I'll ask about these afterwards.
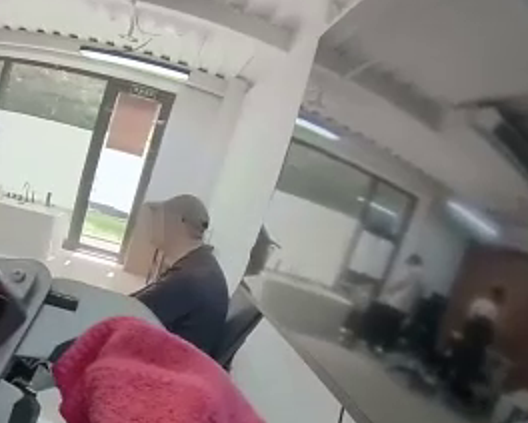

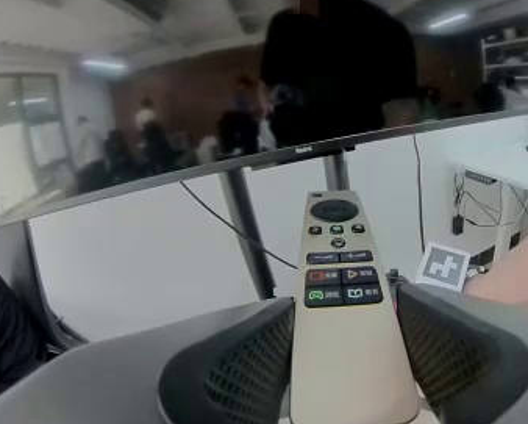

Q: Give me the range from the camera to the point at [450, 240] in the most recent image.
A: It's about 0.98 m away.
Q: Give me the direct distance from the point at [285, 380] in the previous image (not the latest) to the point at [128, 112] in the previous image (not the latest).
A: Around 4.23 m, point to point.
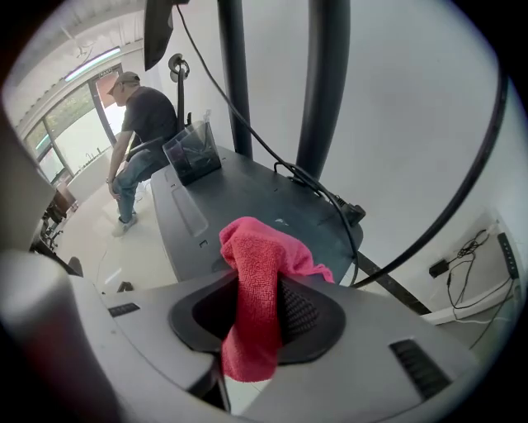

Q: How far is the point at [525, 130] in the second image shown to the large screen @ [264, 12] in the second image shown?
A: Somewhere around 1.50 m.
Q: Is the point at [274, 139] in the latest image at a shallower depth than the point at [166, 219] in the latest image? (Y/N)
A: N
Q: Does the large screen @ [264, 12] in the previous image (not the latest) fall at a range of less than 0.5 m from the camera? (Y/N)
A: Y
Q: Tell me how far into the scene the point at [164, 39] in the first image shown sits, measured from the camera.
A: Depth: 3.50 m.
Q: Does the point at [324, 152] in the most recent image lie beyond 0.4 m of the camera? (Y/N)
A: N
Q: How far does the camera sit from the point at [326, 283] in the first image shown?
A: 0.45 m or so.
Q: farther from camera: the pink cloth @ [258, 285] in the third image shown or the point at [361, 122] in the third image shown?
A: I think the point at [361, 122] in the third image shown.
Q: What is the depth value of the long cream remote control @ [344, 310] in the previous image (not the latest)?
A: The long cream remote control @ [344, 310] in the previous image (not the latest) sits about 0.11 m away.
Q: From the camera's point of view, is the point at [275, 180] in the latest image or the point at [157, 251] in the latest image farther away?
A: The point at [157, 251] in the latest image is farther.
